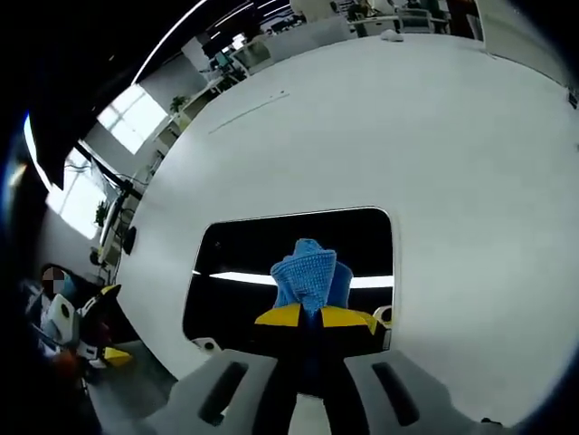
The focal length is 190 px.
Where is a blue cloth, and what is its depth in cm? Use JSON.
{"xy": [310, 278], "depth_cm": 10.4}
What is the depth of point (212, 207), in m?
0.269
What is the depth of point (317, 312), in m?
0.098
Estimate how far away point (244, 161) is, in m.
0.290
